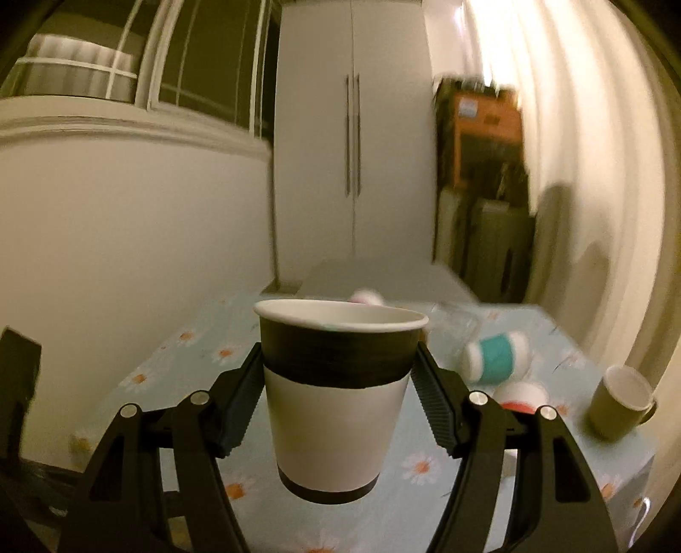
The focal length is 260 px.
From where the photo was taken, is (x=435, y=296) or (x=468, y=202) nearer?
(x=435, y=296)

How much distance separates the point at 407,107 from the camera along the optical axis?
1.27 meters

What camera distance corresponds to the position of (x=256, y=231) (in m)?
1.43

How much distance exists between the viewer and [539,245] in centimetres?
88.3

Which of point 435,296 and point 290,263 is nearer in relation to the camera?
point 435,296

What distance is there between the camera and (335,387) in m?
0.08

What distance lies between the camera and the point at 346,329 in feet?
0.25

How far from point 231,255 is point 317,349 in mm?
1216

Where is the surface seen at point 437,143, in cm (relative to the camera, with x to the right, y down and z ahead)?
(60.0, -83.3, 132.3)

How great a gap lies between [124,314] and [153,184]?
400mm

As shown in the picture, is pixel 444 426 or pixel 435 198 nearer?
pixel 444 426

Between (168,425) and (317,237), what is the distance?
1588 mm

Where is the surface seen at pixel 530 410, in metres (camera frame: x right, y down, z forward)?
(0.186, 0.123, 0.177)

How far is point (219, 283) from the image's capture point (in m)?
1.09

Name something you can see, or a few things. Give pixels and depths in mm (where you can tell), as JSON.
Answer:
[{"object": "teal cup", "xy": [496, 357], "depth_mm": 285}, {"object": "pink cup", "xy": [367, 296], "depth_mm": 434}, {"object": "black-and-white cup", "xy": [339, 397], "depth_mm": 79}, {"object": "red cup", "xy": [523, 396], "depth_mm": 194}, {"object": "green mug", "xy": [619, 402]}]

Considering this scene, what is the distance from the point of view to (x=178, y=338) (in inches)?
16.25

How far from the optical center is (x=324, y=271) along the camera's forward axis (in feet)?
2.96

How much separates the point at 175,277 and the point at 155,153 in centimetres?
43.3
